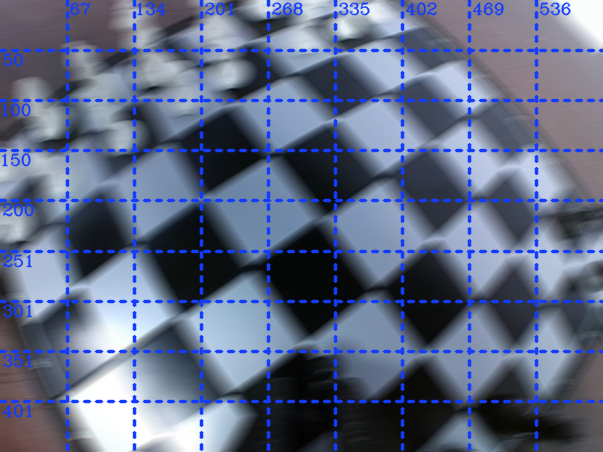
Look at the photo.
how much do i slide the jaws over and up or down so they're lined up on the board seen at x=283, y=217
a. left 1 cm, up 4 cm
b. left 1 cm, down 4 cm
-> a
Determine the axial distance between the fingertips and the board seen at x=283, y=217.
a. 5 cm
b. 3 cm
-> a
